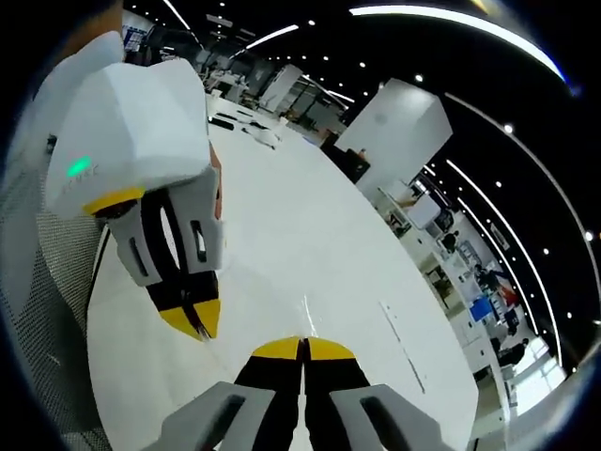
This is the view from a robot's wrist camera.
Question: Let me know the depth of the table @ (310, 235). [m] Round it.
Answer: 0.50m

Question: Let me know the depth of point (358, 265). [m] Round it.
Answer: 0.54m

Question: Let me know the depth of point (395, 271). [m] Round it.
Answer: 0.70m

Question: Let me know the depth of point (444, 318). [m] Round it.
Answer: 0.75m

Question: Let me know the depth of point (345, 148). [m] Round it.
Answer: 2.39m

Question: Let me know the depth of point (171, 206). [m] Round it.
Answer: 0.09m

